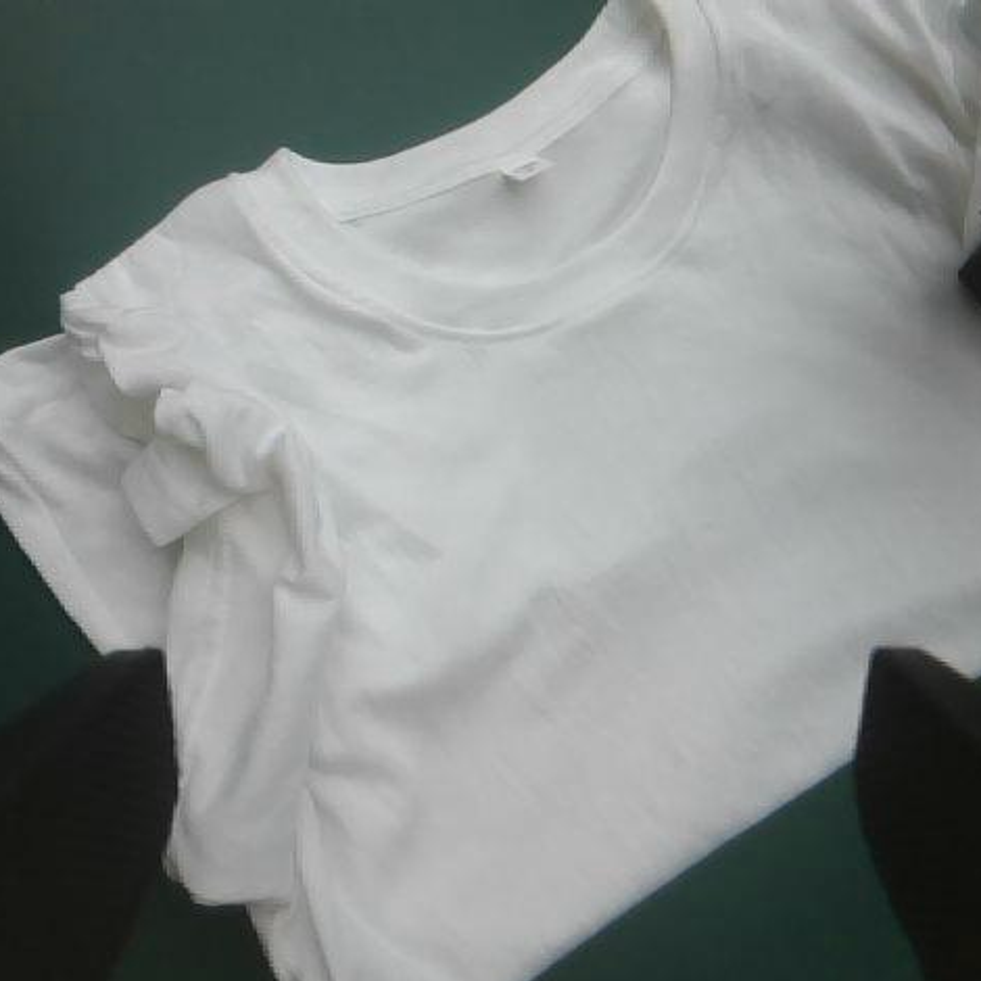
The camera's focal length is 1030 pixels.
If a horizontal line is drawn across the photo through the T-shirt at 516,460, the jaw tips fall below it.
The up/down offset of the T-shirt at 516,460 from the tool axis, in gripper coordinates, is 6 cm down.
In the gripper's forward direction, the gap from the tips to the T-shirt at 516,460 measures 24 cm.
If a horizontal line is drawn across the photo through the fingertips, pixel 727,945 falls below it.
